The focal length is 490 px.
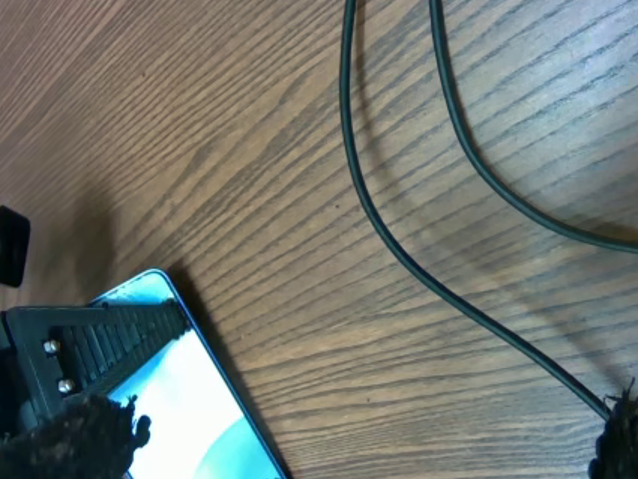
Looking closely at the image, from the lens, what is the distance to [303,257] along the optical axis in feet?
0.846

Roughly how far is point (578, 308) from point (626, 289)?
2.0cm

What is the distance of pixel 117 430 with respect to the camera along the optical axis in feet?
0.307

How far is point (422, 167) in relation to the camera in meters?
0.213

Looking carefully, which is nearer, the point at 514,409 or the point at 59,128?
the point at 514,409

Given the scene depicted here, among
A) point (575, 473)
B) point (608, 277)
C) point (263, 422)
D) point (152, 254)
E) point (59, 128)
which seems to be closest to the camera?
point (608, 277)

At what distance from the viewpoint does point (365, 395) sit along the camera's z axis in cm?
25.4

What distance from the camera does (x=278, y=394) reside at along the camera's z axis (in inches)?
11.31

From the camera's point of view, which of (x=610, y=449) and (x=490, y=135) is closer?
(x=610, y=449)

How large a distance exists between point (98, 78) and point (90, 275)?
135 mm

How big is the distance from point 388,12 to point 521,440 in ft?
0.654

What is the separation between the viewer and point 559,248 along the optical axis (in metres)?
0.188

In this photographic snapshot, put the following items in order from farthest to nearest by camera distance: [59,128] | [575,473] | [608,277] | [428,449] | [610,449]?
[59,128]
[428,449]
[575,473]
[608,277]
[610,449]

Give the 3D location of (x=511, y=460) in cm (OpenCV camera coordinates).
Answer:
(9.0, 10.3, 21.7)

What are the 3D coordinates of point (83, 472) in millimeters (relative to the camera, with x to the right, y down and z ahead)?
(-38, 38, 83)

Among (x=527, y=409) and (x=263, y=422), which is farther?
(x=263, y=422)

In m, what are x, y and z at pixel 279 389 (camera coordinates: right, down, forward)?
(-0.022, 0.088, 0.286)

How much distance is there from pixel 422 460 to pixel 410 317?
77 mm

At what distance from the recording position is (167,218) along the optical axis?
30.7 centimetres

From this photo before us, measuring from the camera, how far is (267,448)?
0.295 m

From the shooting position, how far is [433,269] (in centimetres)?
21.9

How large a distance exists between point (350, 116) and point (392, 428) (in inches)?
6.24

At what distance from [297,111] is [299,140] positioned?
1.4 centimetres
